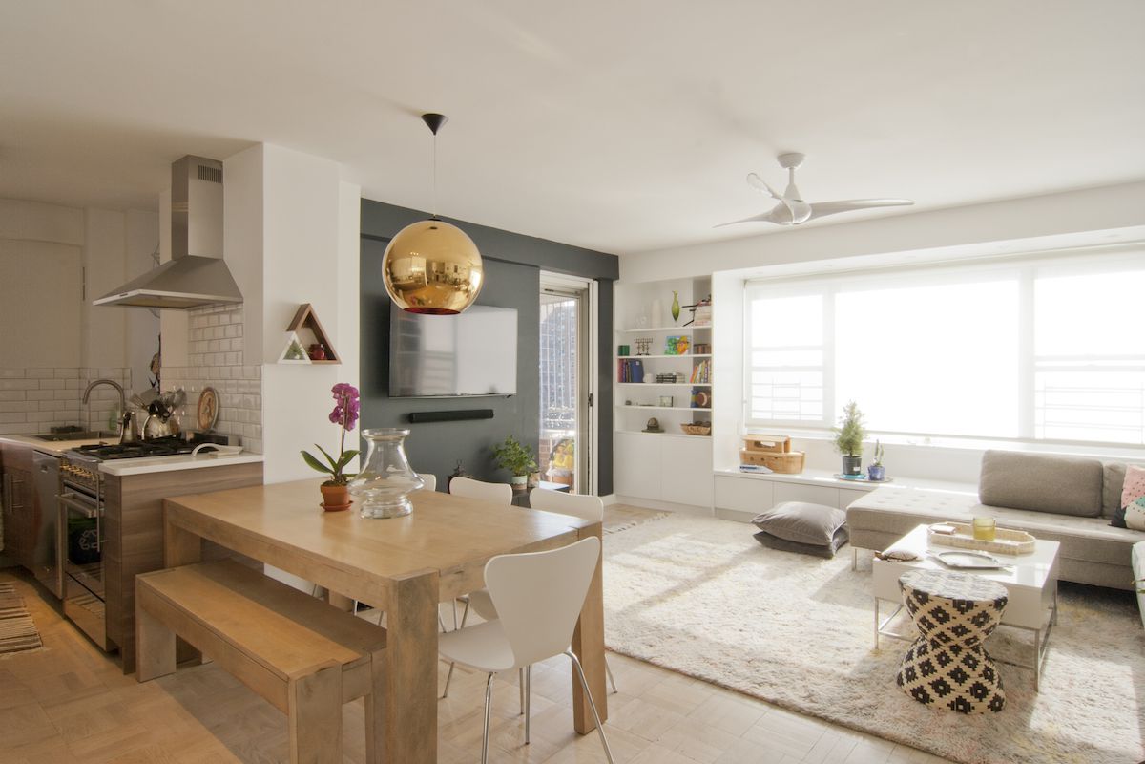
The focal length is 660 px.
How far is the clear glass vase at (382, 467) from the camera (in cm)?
253.3
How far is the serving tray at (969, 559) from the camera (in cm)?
312.1
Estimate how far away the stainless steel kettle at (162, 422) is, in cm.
376.1
